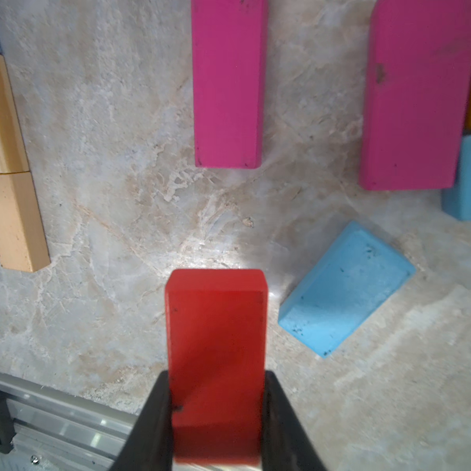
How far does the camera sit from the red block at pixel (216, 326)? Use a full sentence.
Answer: Measured from the camera, the red block at pixel (216, 326) is 7.5 cm away.
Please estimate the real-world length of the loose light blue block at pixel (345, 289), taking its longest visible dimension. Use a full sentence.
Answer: The object referred to as the loose light blue block at pixel (345, 289) is roughly 5.8 cm long.
